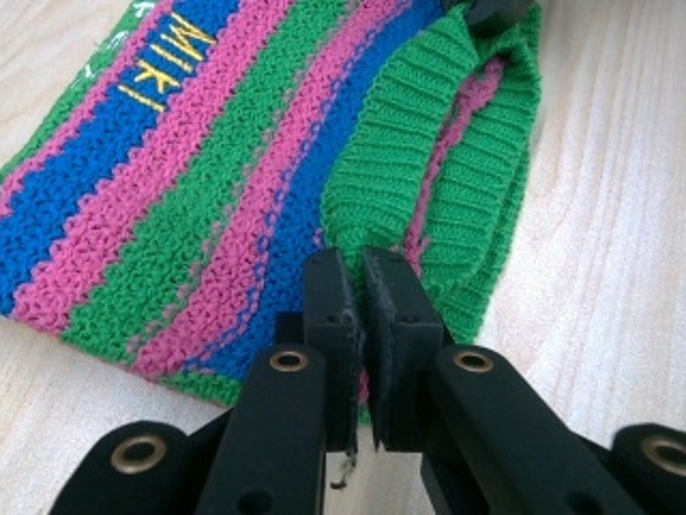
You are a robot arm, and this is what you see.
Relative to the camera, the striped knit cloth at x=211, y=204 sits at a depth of 10.2 cm.
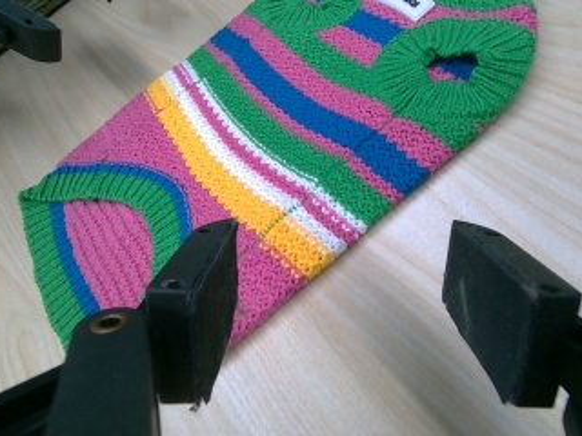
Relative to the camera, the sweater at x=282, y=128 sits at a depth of 19.2 cm.
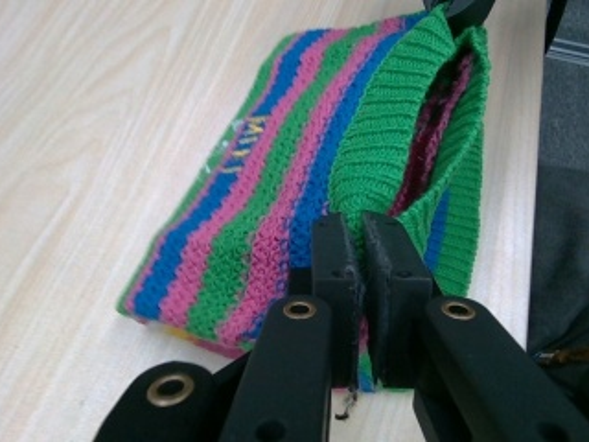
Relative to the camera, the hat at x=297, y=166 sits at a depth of 15.3 cm.
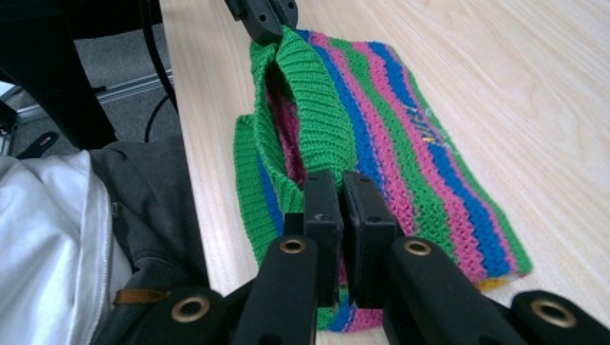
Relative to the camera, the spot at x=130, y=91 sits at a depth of 121.2 cm.
